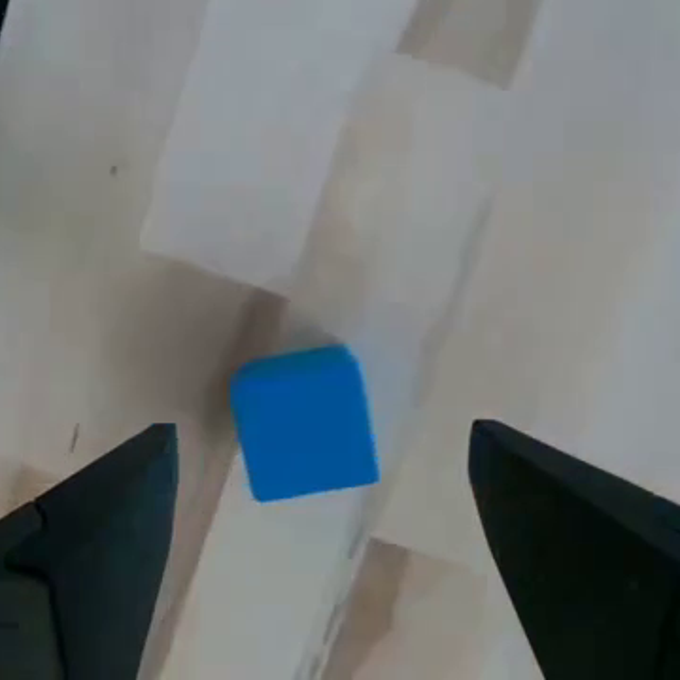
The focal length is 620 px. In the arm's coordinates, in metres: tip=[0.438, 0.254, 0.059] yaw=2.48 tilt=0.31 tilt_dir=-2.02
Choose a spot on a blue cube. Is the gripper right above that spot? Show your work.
Blue cube: at (305, 424)
Where the gripper would land: (326, 412)
Offset right in the image ≈ -0.005 m
Offset up in the image ≈ -0.003 m
Image right, in the arm's axes = (cos(yaw), sin(yaw)) = (cos(2.48), sin(2.48)) = (-0.789, 0.614)
Image up, in the arm's axes = (-sin(yaw), cos(yaw)) = (-0.614, -0.789)
Move = offset right × image right + offset up × image up = -0.005 × (-0.789, 0.614) + (-0.003) × (-0.614, -0.789) = (0.006, -0.001) m
Target = tip + move = (0.438, 0.254) + (0.006, -0.001) = (0.444, 0.253) m
Length of the move = √(0.006² + (-0.001)²) = 0.006 m
Lined up (within 0.02 m)? 0.006 < 0.02, so yes
